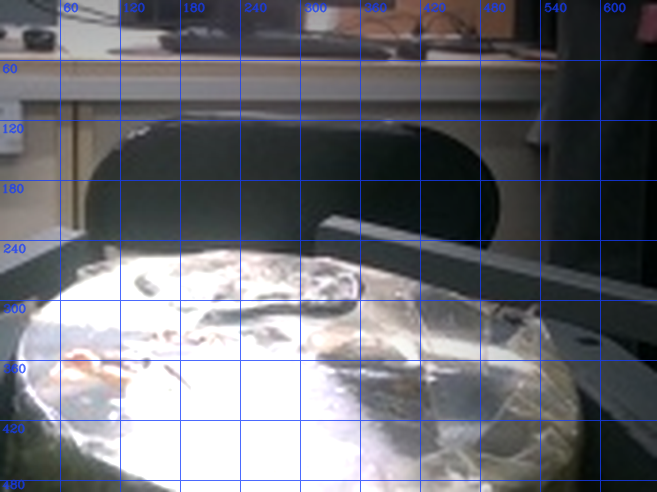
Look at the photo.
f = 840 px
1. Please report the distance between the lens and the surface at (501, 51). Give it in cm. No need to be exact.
~189 cm
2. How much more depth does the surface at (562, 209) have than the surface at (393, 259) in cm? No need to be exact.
~119 cm
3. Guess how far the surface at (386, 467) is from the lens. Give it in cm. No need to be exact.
~7 cm
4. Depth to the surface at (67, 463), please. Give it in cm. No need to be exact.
~7 cm
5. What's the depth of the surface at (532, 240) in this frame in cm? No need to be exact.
~186 cm
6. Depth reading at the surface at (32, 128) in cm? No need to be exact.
~140 cm
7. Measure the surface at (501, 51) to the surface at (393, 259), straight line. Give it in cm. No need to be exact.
~167 cm
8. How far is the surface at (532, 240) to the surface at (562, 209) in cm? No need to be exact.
~37 cm
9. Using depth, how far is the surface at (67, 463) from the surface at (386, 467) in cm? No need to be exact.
~3 cm
